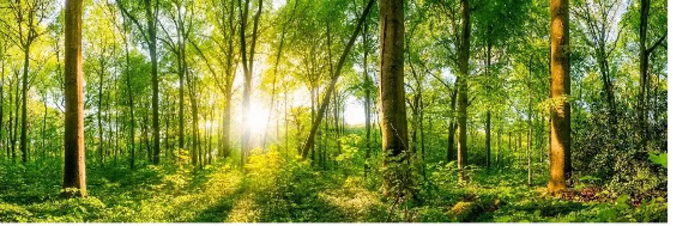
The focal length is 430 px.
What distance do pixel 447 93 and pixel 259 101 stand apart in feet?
56.7

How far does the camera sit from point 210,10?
22078 millimetres

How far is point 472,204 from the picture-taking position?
7492 mm

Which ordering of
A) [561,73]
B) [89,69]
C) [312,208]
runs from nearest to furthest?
1. [312,208]
2. [561,73]
3. [89,69]

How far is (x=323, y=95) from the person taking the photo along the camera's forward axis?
33875 millimetres

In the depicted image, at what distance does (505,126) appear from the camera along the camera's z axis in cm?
2544

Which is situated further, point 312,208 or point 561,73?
point 561,73

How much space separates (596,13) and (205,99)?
1255 inches

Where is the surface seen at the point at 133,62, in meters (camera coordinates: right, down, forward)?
(-13.82, -3.42, 29.06)

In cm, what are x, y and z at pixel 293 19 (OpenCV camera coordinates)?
(-224, -489, 2220)

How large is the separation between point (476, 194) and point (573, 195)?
1.95 m

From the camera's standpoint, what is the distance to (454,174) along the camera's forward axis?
16844 millimetres

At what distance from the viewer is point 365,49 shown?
16.5 metres

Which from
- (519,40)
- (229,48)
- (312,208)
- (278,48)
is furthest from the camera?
(278,48)

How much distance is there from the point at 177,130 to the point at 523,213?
3506 cm

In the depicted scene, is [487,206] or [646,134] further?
[646,134]

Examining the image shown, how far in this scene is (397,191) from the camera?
5898 millimetres

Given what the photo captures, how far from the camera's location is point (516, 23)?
1609cm

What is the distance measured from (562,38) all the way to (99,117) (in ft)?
93.1

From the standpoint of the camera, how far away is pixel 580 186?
494 centimetres

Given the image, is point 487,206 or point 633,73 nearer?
point 487,206

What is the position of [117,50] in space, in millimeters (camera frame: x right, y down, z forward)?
(-15024, -4270, 29266)

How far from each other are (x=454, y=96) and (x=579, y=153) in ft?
28.7
